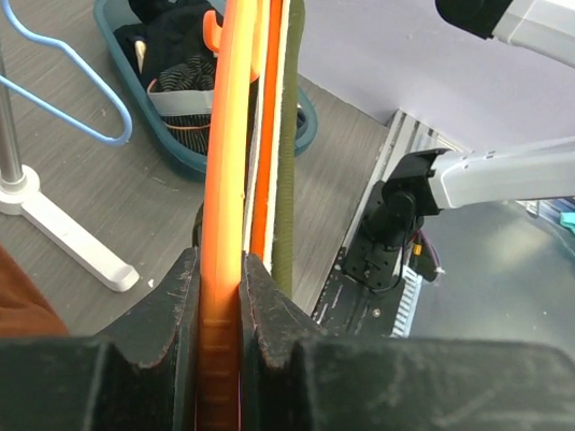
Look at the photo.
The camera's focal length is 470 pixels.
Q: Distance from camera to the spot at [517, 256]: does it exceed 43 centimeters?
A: yes
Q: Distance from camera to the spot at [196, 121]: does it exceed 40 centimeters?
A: yes
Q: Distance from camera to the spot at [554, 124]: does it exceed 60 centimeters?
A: yes
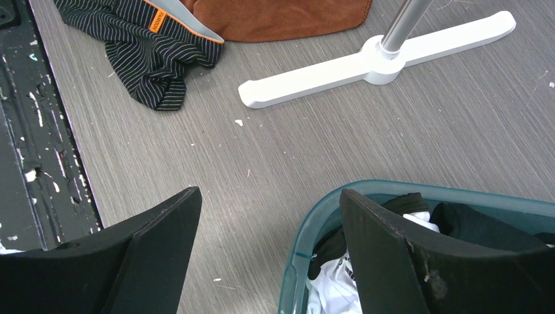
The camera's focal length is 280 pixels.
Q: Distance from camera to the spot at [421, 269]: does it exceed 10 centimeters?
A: no
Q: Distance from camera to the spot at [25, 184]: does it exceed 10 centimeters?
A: yes
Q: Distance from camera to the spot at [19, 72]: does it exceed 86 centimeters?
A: no
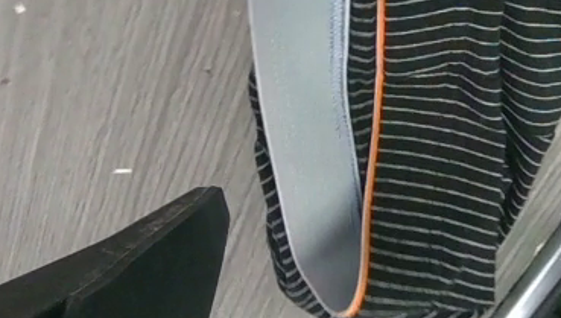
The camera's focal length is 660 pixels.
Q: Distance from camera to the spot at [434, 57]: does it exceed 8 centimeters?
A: yes
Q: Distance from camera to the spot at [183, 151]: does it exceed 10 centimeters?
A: yes
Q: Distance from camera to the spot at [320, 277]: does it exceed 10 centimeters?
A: yes
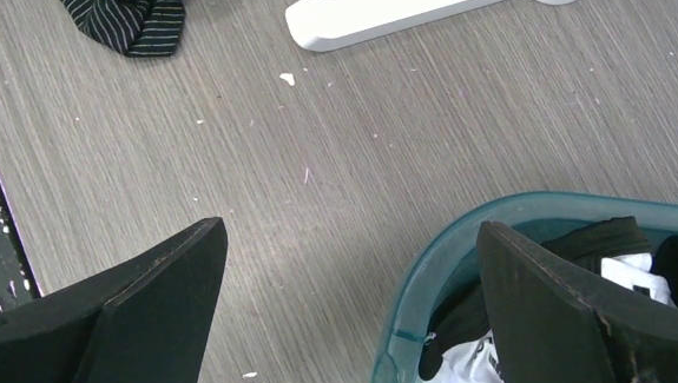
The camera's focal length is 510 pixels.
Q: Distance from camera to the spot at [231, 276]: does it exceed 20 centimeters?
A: yes
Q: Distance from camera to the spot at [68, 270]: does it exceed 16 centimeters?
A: yes
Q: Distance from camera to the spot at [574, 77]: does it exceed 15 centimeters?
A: yes
